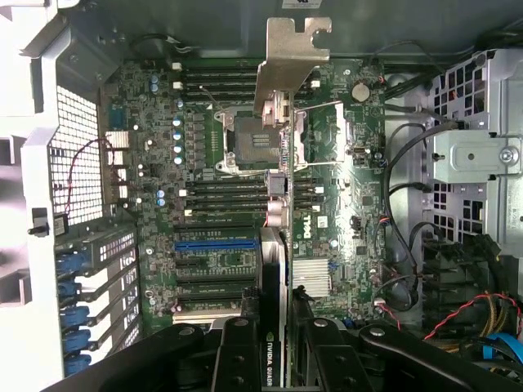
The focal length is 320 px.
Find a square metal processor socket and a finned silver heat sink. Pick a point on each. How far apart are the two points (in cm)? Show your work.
Square metal processor socket: pixel (243, 144), depth ≈ 35.9 cm
Finned silver heat sink: pixel (312, 278), depth ≈ 36.9 cm
Offset in the image plane ≈ 17.1 cm
Depth offset = 36.9 - 35.9 = 1.0 cm
Straight-line distance = √(offset in the image plane² + depth offset²) = √(17.1² + 1.0²) = 17.1 cm
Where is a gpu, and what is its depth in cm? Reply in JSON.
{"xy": [274, 273], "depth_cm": 13.8}
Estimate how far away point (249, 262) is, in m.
0.369
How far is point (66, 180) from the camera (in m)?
0.256
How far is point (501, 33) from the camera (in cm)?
30.4
